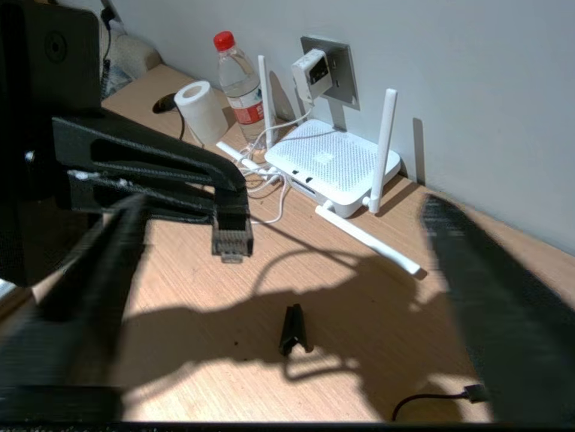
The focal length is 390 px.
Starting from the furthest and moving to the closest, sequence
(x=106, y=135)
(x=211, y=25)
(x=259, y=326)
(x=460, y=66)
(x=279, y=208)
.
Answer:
(x=211, y=25) > (x=279, y=208) > (x=259, y=326) > (x=460, y=66) > (x=106, y=135)

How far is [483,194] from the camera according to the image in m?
0.495

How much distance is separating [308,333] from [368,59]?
0.344 metres

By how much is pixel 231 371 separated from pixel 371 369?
0.530ft

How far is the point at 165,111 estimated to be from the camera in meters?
0.956

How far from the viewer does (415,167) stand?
1.837ft

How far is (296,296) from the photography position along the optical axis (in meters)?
0.504

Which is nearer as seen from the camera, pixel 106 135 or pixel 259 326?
pixel 106 135

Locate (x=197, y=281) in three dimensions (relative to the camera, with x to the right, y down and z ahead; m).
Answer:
(-0.133, 0.096, 0.567)

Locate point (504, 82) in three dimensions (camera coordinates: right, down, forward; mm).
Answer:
(202, -125, 381)

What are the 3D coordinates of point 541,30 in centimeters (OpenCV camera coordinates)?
(20.2, -14.8, 32.8)

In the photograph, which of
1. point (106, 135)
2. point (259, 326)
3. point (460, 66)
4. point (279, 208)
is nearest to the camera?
point (106, 135)

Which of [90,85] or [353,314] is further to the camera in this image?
[353,314]

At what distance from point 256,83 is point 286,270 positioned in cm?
31.7

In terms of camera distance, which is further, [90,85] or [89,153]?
[90,85]

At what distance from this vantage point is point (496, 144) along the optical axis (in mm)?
434

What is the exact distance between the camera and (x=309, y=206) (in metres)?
0.599

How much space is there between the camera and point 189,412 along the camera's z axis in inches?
17.38

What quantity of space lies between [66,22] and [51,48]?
15mm

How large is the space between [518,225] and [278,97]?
17.45 inches

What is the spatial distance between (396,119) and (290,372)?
34.4 centimetres

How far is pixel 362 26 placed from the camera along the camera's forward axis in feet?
1.531

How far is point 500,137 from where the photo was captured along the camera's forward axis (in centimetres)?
42.4
